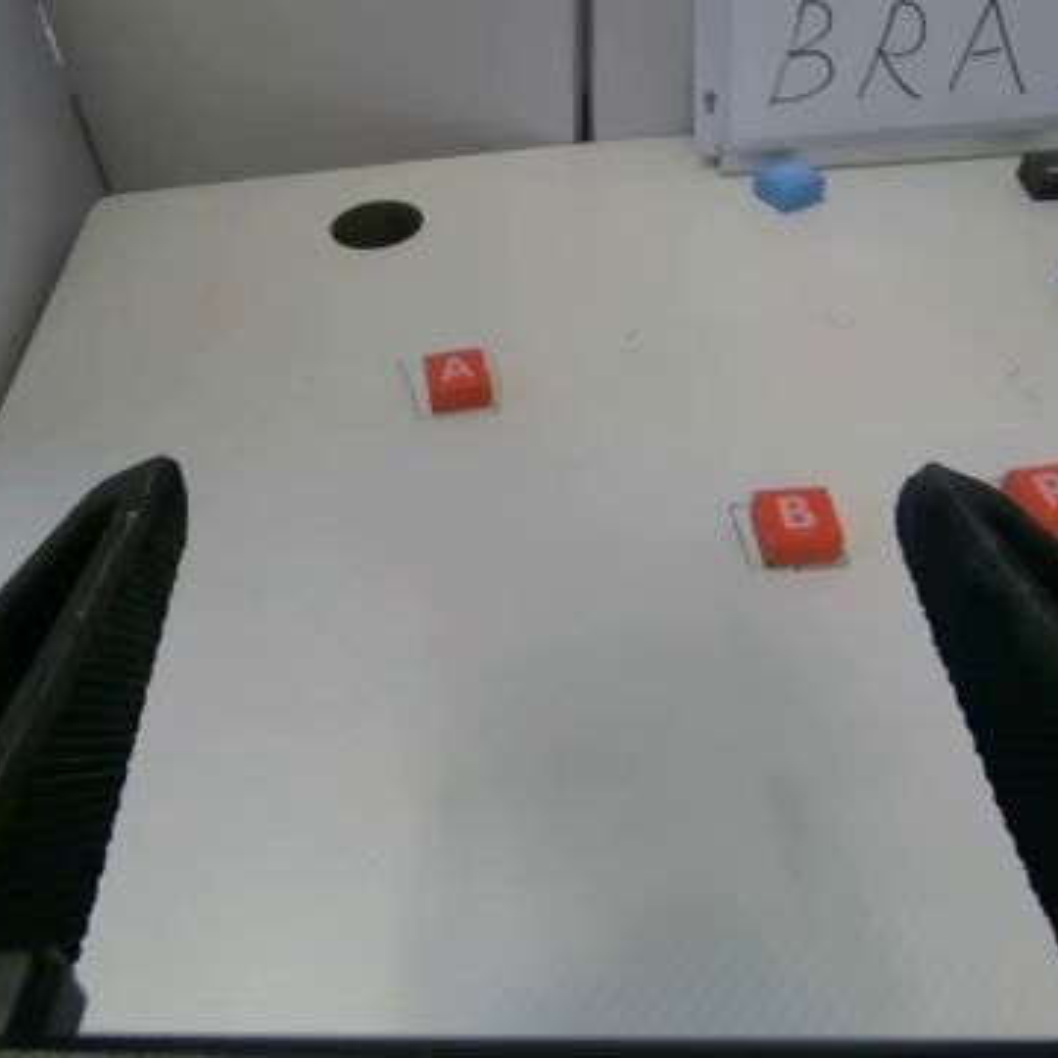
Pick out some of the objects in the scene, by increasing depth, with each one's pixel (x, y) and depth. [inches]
red letter block: [800, 527], 14.8 in
red letter block: [459, 380], 18.1 in
light blue block: [786, 186], 22.0 in

